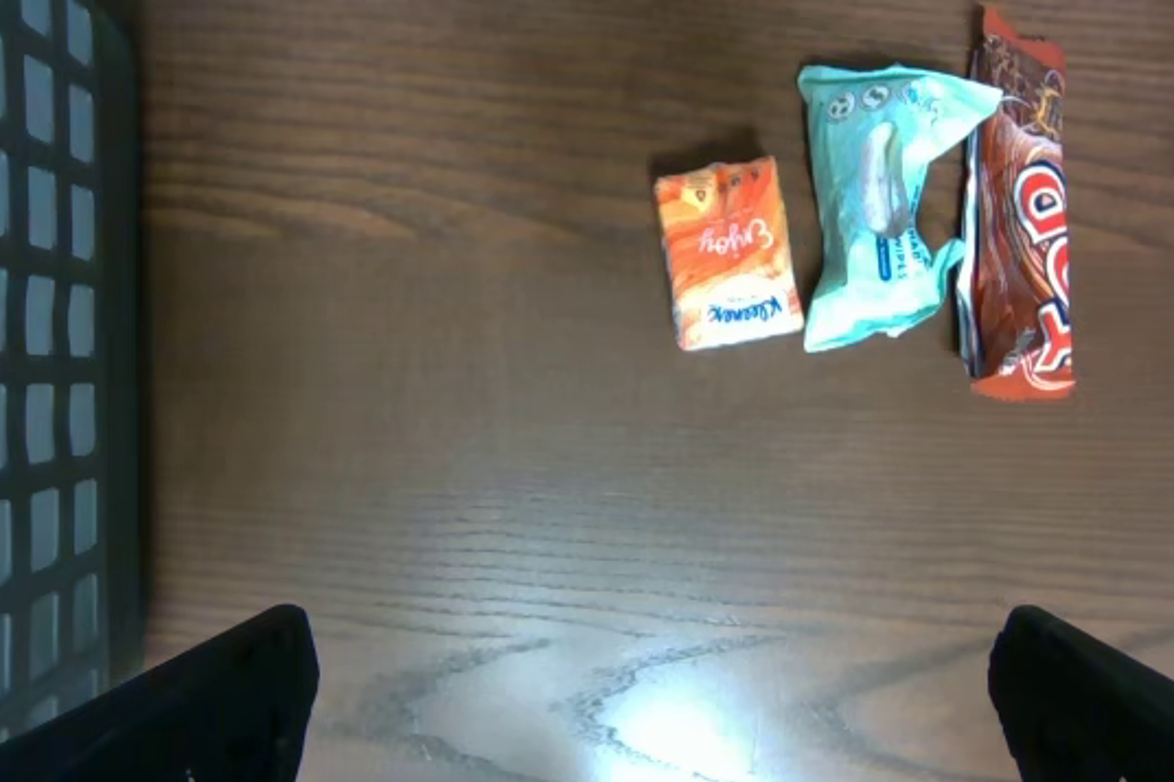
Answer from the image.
the small orange packet near (x=717, y=200) span: 2.9 inches
